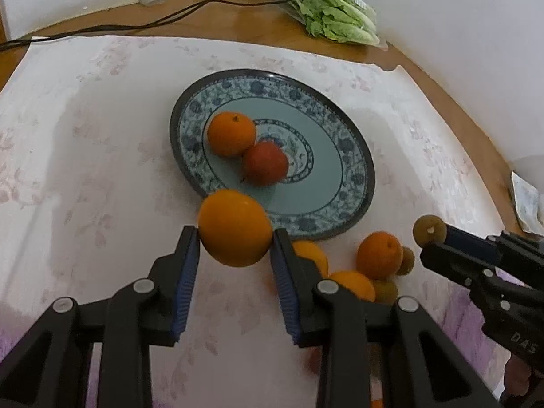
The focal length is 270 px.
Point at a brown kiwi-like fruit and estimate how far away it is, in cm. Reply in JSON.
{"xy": [429, 229], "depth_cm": 13.5}
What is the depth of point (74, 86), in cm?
22.1
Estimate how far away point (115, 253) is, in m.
0.147
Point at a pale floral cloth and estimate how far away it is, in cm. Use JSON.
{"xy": [74, 193], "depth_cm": 16.2}
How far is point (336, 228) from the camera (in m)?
0.174
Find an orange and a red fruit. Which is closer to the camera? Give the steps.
Orange: pixel (234, 227), depth: about 10.8 cm
Red fruit: pixel (264, 164), depth: about 17.7 cm
Depths: 10.8 < 17.7
Answer: orange
